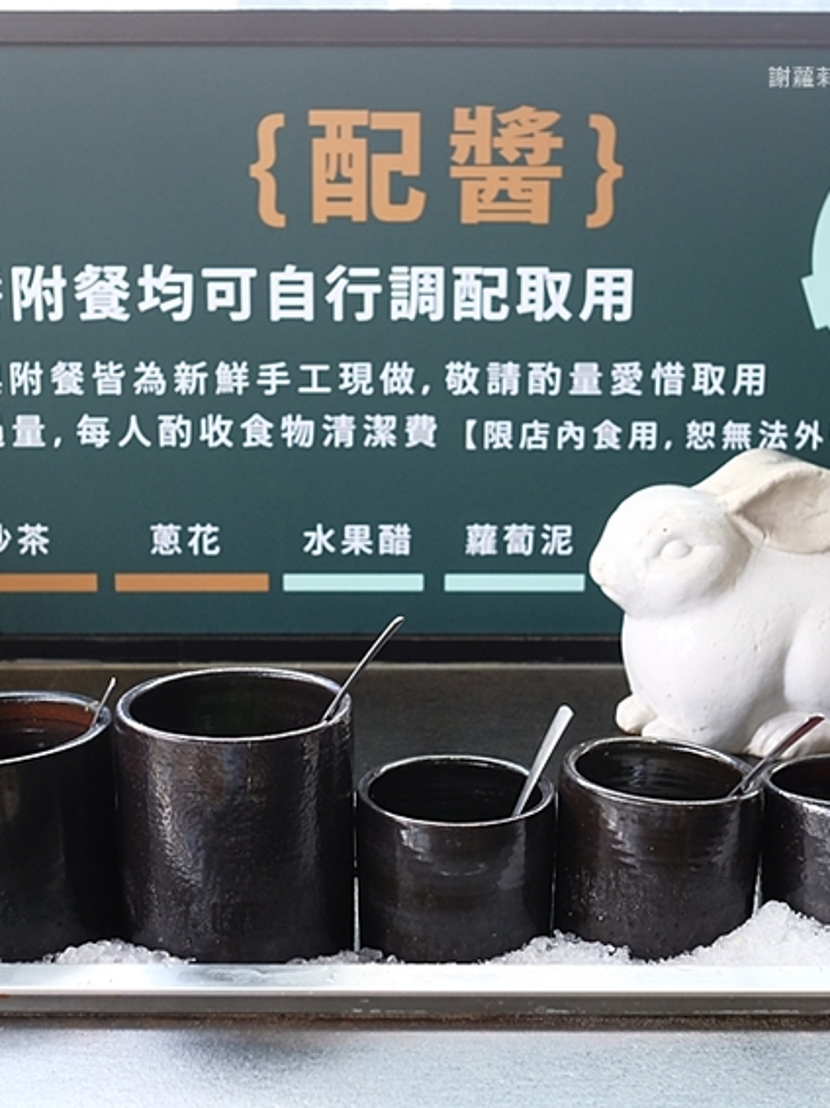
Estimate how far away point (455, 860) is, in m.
0.877
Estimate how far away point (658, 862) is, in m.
0.894
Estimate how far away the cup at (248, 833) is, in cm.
92.2
